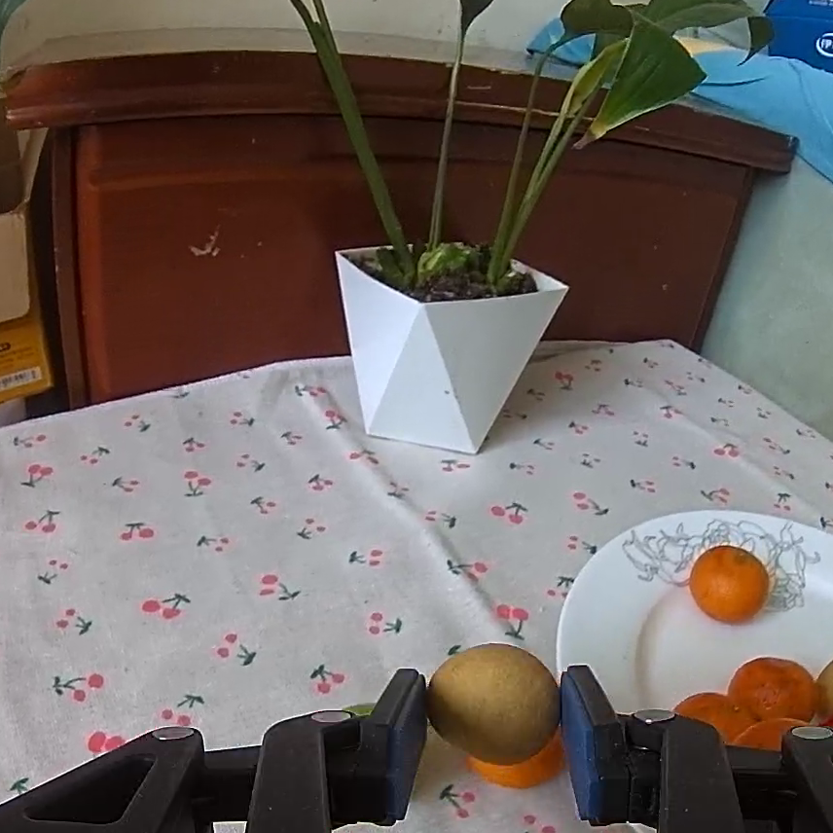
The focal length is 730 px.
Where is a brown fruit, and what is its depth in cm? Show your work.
Pixel: (491, 700)
Edge pixels: (493, 643), (493, 764)
Apparent span = 764 - 643 = 121 px
Actual span ≈ 2.4 cm
Distance from the camera = focal length * actual span / apparent span = 730 * 2.4 / 121 = 14.5 cm
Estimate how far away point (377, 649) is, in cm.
24.3
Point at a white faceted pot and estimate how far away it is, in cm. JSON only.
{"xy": [448, 353], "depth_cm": 31.0}
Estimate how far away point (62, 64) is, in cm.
21.0
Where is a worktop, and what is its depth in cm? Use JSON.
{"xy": [107, 539], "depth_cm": 25.6}
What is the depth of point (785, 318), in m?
0.493
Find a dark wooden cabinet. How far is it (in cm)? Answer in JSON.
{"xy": [271, 236], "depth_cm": 32.4}
